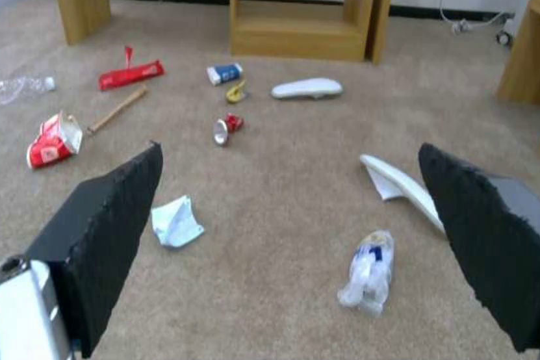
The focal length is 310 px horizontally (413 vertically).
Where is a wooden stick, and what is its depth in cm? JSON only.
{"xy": [141, 91], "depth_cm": 105.4}
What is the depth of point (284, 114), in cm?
101.0
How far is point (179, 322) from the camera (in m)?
0.527
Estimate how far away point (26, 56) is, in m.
1.228
